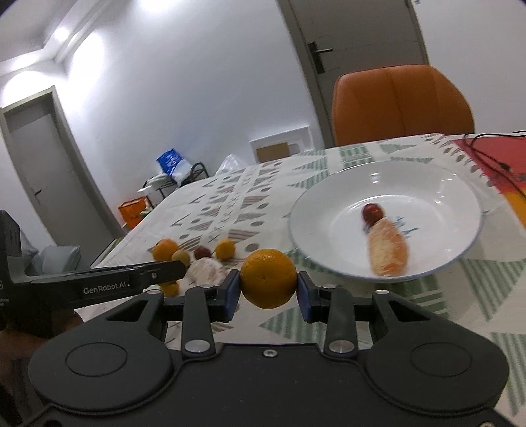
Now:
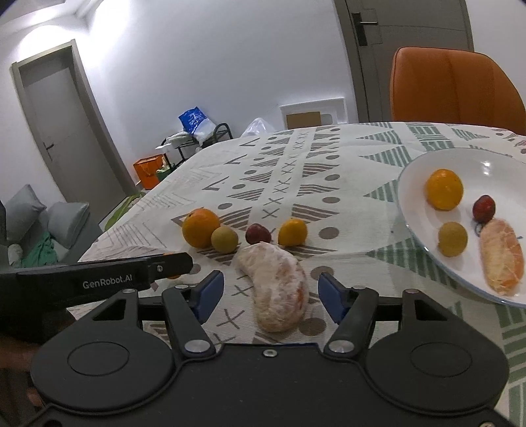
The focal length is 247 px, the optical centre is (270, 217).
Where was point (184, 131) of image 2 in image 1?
[163, 173]
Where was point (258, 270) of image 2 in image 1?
[199, 276]
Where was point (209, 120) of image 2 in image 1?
[185, 160]
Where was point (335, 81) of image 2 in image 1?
[298, 111]
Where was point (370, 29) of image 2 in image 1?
[326, 56]
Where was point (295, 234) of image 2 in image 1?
[225, 249]
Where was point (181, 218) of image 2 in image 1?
[153, 248]
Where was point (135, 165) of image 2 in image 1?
[120, 208]
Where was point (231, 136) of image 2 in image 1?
[207, 174]
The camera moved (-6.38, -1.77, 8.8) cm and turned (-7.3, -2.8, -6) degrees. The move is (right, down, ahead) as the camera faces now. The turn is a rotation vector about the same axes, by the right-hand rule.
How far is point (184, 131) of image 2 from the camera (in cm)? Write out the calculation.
In image 1: (163, 173)
Lens distortion: too large to triangulate
Depth by eye: about 187.1 cm
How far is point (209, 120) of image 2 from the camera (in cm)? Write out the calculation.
In image 1: (185, 160)
Lens distortion: too large to triangulate
Depth by eye: about 185.8 cm
